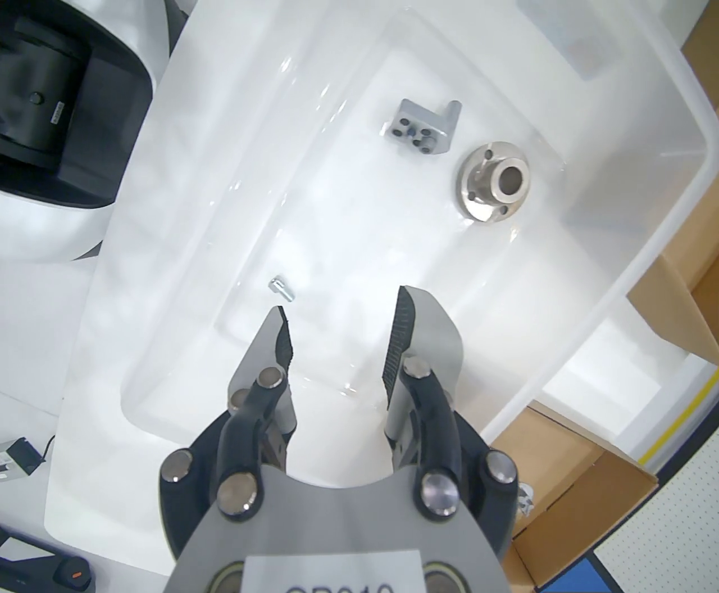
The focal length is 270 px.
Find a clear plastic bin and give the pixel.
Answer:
[663,236]

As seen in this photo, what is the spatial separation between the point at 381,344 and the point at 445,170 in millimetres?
153

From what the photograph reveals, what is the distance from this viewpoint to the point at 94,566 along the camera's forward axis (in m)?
0.309

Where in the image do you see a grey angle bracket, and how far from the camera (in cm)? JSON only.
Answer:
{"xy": [424, 129], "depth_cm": 17.4}

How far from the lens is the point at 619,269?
0.423 feet

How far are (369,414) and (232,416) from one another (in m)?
0.217

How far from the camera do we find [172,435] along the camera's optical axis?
0.251 m

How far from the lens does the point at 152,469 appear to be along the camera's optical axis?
26.3 cm

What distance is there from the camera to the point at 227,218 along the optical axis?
0.194 meters

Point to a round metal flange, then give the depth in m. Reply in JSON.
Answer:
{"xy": [496, 182], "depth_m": 0.187}

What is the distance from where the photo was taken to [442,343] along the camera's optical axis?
0.310 ft

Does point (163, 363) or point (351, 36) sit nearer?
point (351, 36)

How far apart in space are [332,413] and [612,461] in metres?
0.361

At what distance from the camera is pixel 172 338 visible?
22.0cm

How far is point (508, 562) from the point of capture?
13.31 inches

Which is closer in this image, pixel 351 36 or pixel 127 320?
pixel 351 36

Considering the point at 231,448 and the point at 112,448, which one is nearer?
the point at 231,448

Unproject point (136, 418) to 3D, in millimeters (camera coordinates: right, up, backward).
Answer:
(-200, -112, -241)

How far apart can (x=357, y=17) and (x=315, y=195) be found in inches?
4.61

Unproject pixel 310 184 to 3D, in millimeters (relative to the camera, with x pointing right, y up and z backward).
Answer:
(-30, 80, -193)

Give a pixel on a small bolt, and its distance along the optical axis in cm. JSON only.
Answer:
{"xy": [281, 288], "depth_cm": 21.5}
